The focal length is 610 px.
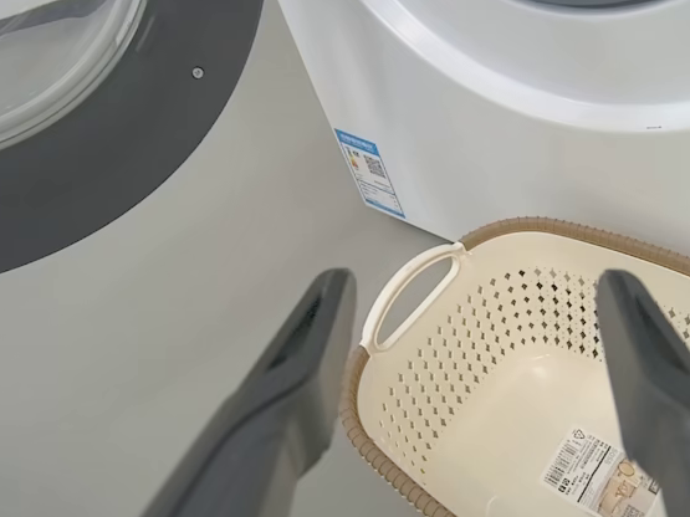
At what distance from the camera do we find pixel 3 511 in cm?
64.1

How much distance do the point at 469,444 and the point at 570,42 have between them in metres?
0.333

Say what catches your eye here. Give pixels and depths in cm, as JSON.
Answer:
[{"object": "basket", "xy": [483, 339], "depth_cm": 52.6}]

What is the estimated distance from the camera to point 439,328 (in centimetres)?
48.8

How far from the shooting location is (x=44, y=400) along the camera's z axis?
2.411ft

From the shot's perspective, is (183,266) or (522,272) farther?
(183,266)

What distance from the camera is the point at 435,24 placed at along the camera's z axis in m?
0.465

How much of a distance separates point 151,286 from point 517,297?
0.494 meters

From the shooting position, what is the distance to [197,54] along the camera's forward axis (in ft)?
1.522

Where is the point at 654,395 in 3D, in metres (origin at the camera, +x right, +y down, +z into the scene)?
(0.040, 0.018, 0.075)

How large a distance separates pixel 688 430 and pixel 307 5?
0.541 metres

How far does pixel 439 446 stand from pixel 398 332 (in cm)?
12.2

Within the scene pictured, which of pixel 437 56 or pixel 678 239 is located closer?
pixel 678 239

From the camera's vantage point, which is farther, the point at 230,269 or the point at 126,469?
the point at 230,269

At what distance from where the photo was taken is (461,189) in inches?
22.27

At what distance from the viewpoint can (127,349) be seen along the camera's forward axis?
748 mm

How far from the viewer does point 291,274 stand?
0.747 metres

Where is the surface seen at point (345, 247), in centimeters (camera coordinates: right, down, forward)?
(0.0, -1.4, 74.9)
